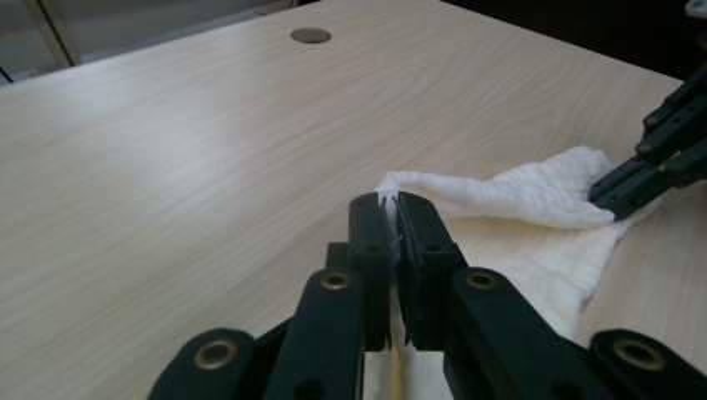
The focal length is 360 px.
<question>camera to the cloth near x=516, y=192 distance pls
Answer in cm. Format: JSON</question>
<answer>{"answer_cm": 22.2}</answer>
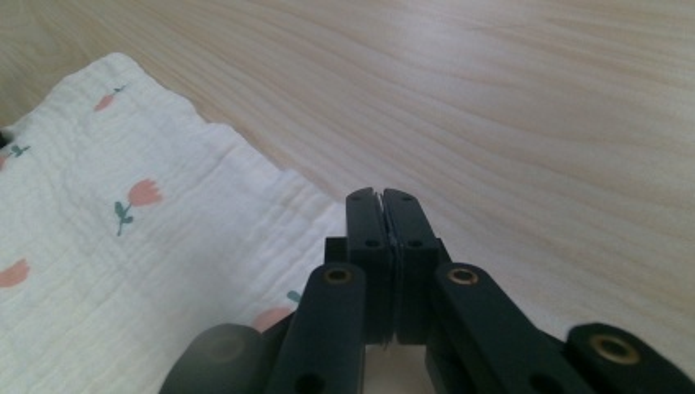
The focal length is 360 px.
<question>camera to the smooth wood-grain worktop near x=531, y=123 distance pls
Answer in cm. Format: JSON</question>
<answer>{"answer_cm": 14.4}</answer>
